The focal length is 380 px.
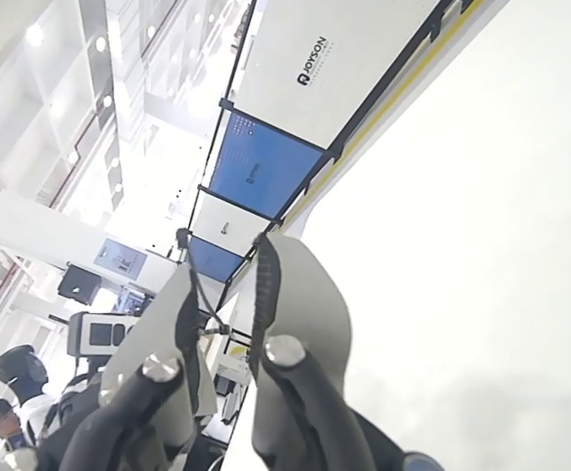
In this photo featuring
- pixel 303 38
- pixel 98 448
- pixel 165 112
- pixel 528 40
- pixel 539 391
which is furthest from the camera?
pixel 165 112

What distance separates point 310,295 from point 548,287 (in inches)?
6.59

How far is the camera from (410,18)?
2060 mm

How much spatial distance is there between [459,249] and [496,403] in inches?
4.59

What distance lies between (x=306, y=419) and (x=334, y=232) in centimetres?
50.9

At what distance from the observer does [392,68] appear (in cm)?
235.3

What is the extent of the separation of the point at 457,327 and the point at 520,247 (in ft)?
0.206

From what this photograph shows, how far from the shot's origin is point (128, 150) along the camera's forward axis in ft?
18.485

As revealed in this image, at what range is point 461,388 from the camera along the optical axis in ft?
0.758

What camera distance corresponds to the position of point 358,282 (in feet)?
1.394

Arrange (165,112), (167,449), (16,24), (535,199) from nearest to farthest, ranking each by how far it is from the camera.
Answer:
(167,449) < (535,199) < (16,24) < (165,112)

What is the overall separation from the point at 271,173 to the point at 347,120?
0.872 meters

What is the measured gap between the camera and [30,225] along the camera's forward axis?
147.67 inches

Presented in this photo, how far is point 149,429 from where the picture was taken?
3.10 inches

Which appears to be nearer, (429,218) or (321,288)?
(321,288)

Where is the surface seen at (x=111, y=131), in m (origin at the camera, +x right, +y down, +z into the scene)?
(-2.601, -1.510, 5.459)

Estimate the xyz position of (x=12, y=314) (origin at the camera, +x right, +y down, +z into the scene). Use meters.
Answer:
(-3.747, 1.086, 4.716)

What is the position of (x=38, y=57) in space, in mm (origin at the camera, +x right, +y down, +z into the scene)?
(-2653, -1885, 3937)

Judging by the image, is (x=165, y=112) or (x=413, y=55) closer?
(x=413, y=55)

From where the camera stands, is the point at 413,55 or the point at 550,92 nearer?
the point at 550,92

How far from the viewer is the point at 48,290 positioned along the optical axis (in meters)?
4.926

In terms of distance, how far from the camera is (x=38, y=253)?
372.7 centimetres

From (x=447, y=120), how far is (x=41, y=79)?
16.125ft
